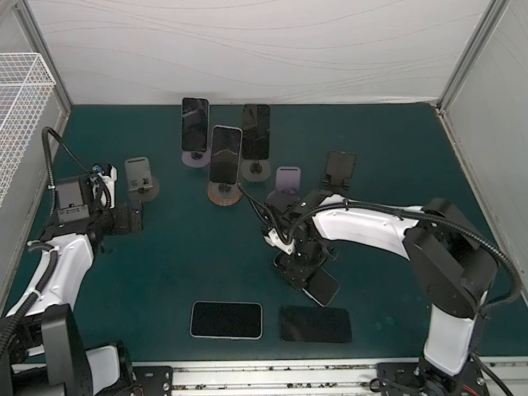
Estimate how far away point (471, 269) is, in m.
0.502
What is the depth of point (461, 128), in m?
1.224
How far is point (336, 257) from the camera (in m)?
0.740
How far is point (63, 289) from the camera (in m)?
0.491
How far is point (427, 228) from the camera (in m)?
0.535
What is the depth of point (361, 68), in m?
1.201
